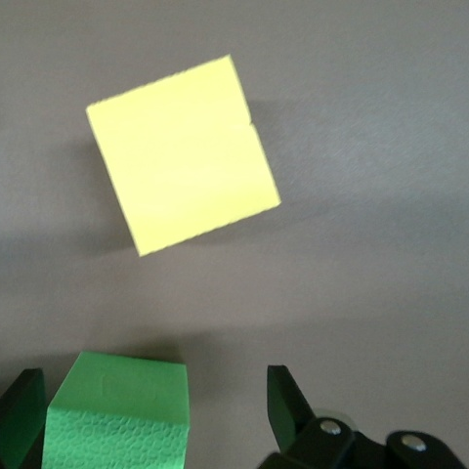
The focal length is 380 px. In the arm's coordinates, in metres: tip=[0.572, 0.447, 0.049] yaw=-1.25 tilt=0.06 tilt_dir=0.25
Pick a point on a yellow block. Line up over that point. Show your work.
Yellow block: at (180, 144)
Spot straight below the gripper: (160, 337)
Error right in the image ≈ 0.011 m
Error up in the image ≈ 0.096 m
Image right, in the arm's axes = (cos(yaw), sin(yaw)) = (cos(-1.25), sin(-1.25)) = (0.315, -0.949)
Image up, in the arm's axes = (-sin(yaw), cos(yaw)) = (0.949, 0.315)
Move = error right · image right + error up · image up = 0.011 · (0.315, -0.949) + 0.096 · (0.949, 0.315) = (0.095, 0.020) m
Target = tip + move = (0.572, 0.447) + (0.095, 0.020) = (0.667, 0.467) m
Length of the move = √(0.095² + 0.020²) = 0.097 m
Lined up before moving (within 0.02 m)? 0.097 ≥ 0.02, so no
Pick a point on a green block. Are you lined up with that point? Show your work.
Green block: at (118, 410)
Spot straight below the gripper: (160, 337)
Error right in the image ≈ -0.016 m
Error up in the image ≈ -0.014 m
Image right, in the arm's axes = (cos(yaw), sin(yaw)) = (cos(-1.25), sin(-1.25)) = (0.315, -0.949)
Image up, in the arm's axes = (-sin(yaw), cos(yaw)) = (0.949, 0.315)
Move = error right · image right + error up · image up = -0.016 · (0.315, -0.949) + (-0.014) · (0.949, 0.315) = (-0.018, 0.011) m
Target = tip + move = (0.572, 0.447) + (-0.018, 0.011) = (0.554, 0.458) m
Length of the move = √((-0.018)² + 0.011²) = 0.021 m
Lined up (within 0.02 m)? 0.021 ≥ 0.02, so no
